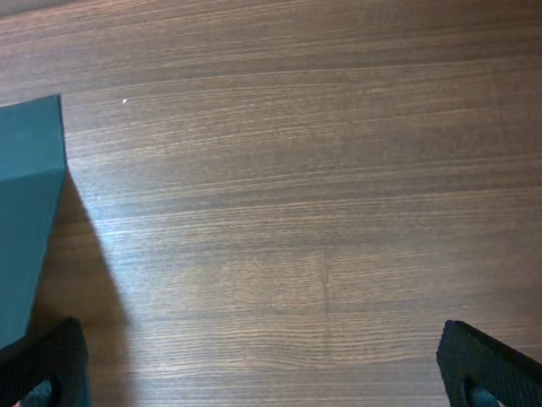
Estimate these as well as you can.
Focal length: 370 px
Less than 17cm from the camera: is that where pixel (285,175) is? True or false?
False.
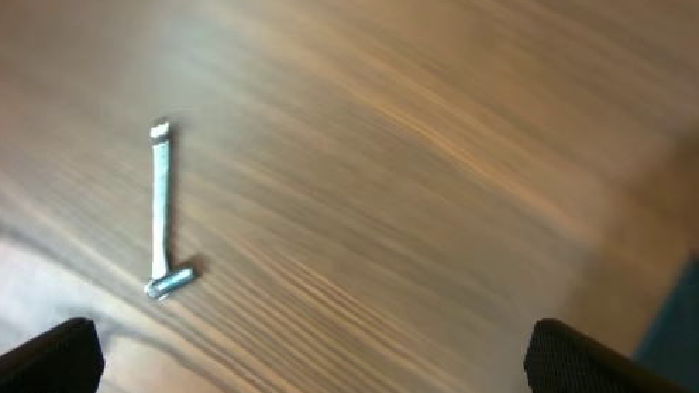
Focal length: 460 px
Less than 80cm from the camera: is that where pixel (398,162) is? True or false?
True.
